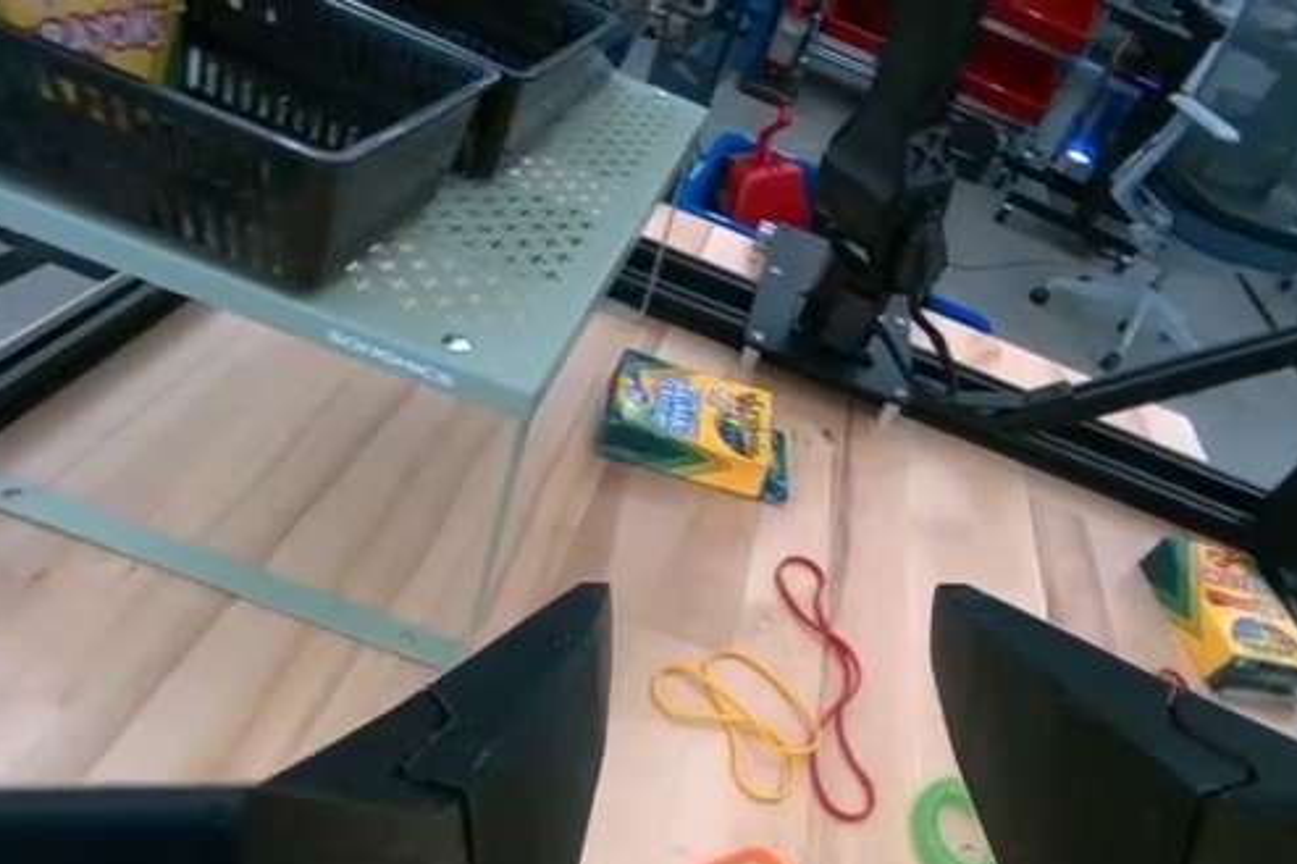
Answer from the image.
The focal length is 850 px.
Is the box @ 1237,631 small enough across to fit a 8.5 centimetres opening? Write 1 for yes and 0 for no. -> 0
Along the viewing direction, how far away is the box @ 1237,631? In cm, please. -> 51.5 centimetres
